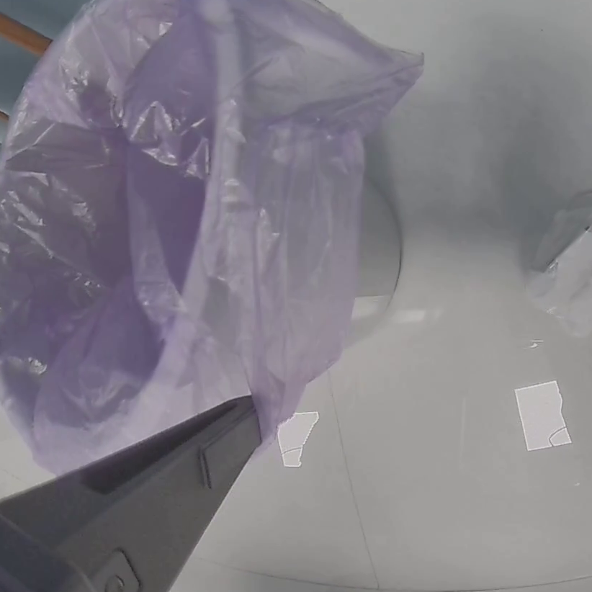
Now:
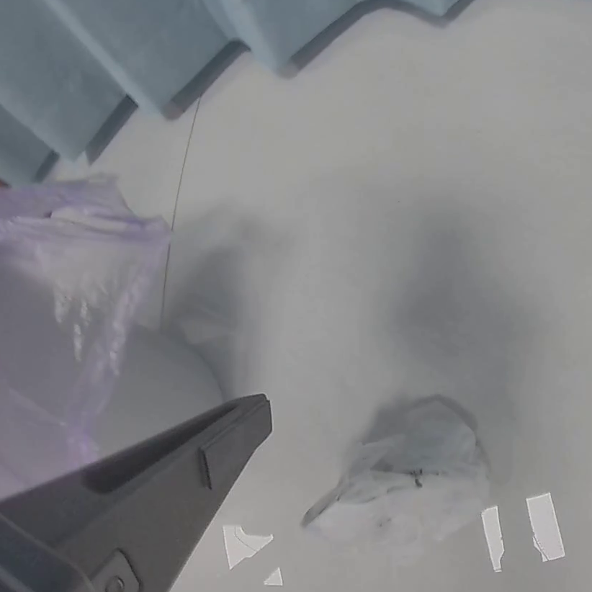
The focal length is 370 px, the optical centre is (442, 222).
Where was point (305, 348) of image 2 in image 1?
[470, 161]
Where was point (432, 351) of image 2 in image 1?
[591, 159]
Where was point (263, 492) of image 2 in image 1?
[436, 299]
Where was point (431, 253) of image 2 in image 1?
[580, 78]
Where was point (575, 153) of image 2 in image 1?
out of view
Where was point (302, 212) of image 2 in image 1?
[448, 45]
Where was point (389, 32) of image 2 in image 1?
out of view
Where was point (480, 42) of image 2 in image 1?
out of view
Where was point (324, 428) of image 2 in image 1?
[496, 230]
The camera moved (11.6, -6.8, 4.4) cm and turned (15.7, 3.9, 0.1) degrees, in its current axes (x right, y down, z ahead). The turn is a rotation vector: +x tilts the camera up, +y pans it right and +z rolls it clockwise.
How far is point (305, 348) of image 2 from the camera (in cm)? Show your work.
Same point in image 1: (470, 161)
Lens distortion: too large to triangulate
Depth by eye: about 28.7 cm
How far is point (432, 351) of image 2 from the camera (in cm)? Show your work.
Same point in image 1: (591, 159)
Lens distortion: too large to triangulate
Depth by eye: about 27.5 cm
